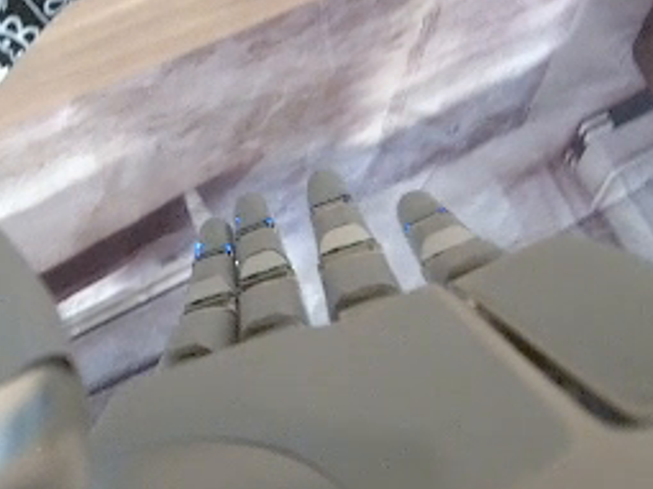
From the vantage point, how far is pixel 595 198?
584 mm

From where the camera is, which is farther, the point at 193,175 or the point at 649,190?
the point at 649,190

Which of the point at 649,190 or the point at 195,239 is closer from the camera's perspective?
the point at 195,239

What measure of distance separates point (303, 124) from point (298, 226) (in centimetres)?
8.9

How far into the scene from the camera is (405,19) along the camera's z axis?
1.869 feet

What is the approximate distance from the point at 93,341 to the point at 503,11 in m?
0.480

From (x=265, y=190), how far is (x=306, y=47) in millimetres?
135

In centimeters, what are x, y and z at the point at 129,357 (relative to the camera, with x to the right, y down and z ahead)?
(-17.7, 9.4, 49.2)

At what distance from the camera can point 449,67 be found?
572 millimetres

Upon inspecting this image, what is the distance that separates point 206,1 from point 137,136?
0.478 ft

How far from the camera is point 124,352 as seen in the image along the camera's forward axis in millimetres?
492

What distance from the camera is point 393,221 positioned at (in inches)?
21.24

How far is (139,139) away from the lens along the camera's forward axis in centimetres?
51.2

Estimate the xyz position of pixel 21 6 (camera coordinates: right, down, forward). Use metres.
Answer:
(-0.101, -0.073, 0.168)

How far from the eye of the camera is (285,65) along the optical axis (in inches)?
21.32

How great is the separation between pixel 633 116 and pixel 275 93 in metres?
0.327

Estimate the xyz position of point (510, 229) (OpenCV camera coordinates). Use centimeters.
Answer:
(15.1, -1.5, 56.2)

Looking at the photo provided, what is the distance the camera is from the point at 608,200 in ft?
1.925

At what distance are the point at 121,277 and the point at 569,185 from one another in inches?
16.05

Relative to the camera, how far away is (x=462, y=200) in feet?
1.823
